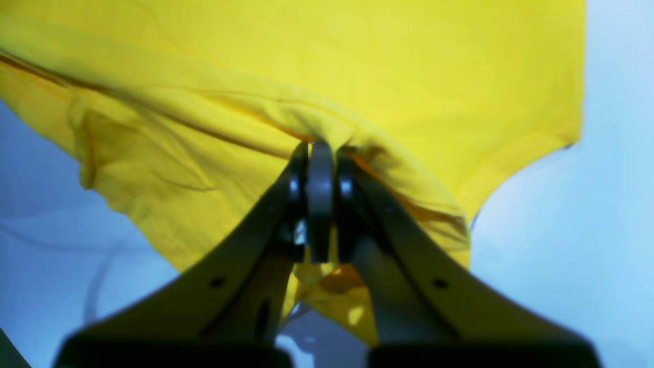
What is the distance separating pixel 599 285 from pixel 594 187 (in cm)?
5.6

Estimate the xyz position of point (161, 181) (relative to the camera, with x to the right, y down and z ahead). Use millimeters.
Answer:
(-126, -2, 210)

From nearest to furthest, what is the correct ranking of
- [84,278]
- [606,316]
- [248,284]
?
1. [248,284]
2. [606,316]
3. [84,278]

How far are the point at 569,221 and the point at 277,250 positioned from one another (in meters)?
0.18

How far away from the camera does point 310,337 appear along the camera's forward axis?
0.19 meters

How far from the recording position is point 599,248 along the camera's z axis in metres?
0.16

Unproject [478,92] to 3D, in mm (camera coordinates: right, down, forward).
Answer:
(99, -61, 184)

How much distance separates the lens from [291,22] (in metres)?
0.22

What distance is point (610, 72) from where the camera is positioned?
0.17 metres

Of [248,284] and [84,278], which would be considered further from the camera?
[84,278]

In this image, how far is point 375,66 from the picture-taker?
0.665ft

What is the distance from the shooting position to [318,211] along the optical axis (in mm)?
91

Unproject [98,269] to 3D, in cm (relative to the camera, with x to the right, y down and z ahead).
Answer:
(-20.6, 7.6, 24.9)

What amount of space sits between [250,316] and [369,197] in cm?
4.7

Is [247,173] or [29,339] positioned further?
[29,339]

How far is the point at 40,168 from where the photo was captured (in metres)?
0.28

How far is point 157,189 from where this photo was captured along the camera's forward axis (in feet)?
0.69

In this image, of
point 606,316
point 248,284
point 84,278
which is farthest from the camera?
point 84,278

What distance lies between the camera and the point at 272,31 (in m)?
0.22

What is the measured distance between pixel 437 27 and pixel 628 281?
19.2cm

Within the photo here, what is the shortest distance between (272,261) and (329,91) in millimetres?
165

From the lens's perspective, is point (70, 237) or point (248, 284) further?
point (70, 237)

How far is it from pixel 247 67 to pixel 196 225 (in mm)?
130
